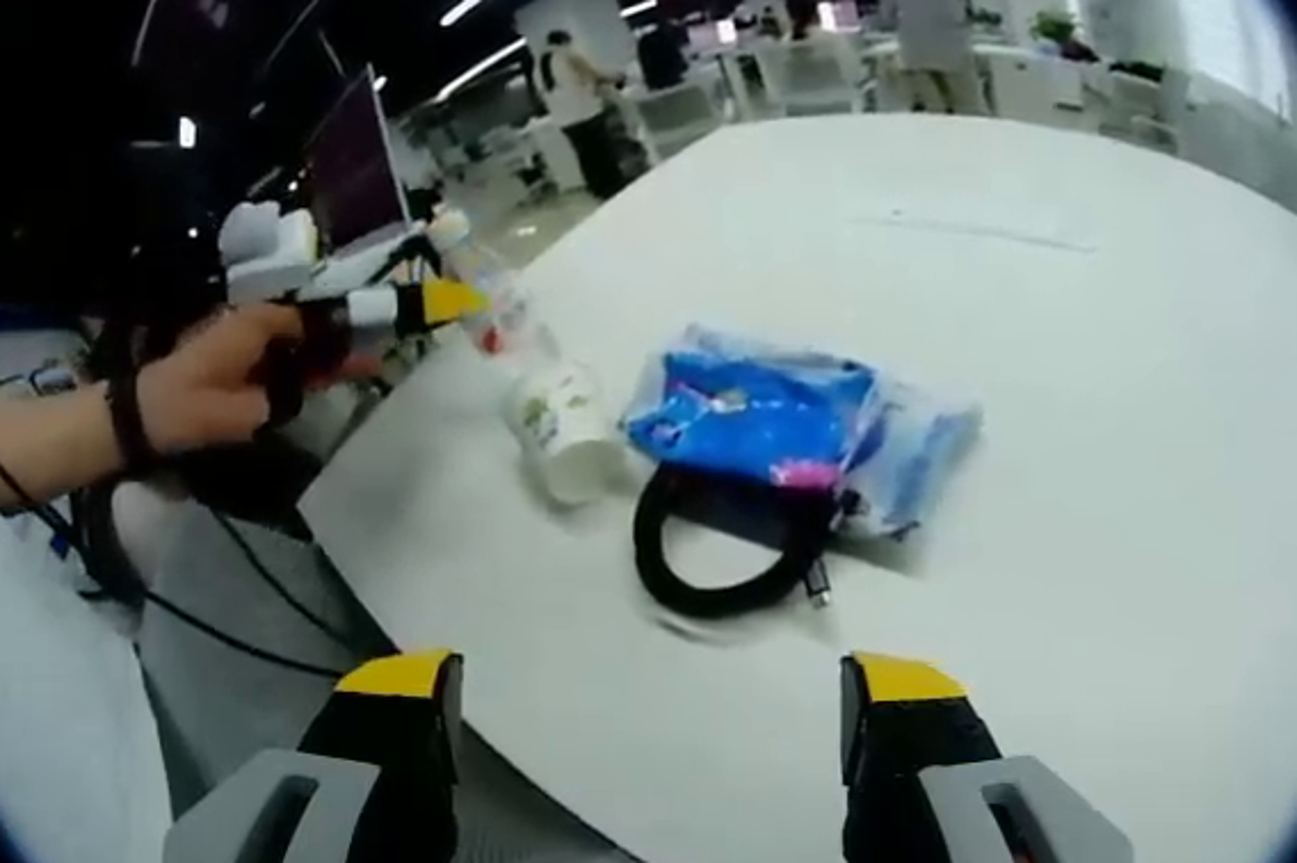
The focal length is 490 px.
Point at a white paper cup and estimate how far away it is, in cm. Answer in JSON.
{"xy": [558, 418], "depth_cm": 29.8}
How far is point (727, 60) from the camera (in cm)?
252.1
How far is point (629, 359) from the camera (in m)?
0.424
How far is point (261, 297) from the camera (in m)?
0.240
